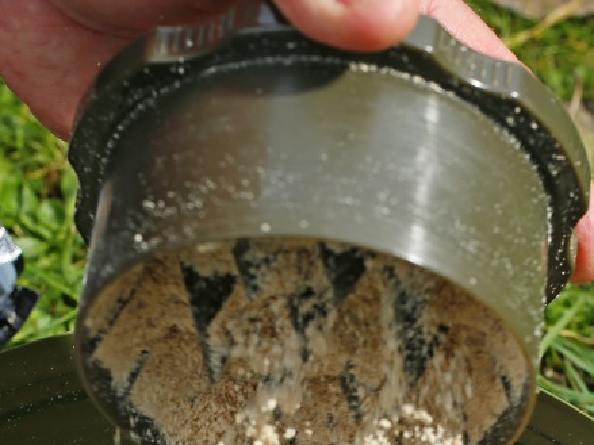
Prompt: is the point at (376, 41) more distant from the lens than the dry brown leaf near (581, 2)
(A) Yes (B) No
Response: (B) No

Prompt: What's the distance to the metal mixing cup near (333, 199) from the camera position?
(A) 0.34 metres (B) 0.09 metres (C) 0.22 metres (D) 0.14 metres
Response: (A) 0.34 metres

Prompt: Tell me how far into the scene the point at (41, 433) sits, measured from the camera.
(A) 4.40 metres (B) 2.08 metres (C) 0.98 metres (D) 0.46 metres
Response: (D) 0.46 metres

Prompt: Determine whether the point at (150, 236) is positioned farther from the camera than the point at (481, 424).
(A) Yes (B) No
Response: (B) No

